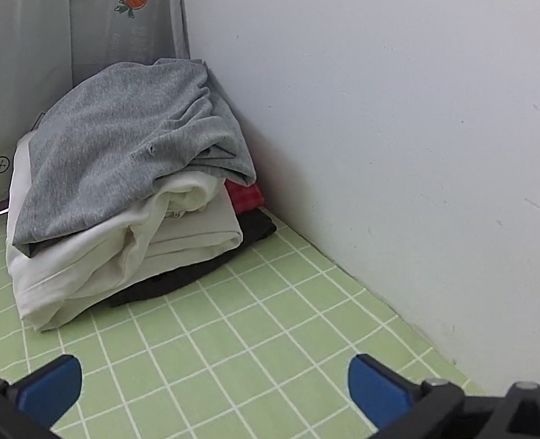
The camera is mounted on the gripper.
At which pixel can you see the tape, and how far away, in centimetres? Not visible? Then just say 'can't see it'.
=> can't see it
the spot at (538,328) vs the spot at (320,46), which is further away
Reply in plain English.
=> Comparing the spot at (320,46) and the spot at (538,328), the more distant object is the spot at (320,46).
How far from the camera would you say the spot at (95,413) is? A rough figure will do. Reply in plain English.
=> In camera coordinates, the spot at (95,413) has a depth of 28 centimeters.
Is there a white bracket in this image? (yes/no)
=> No
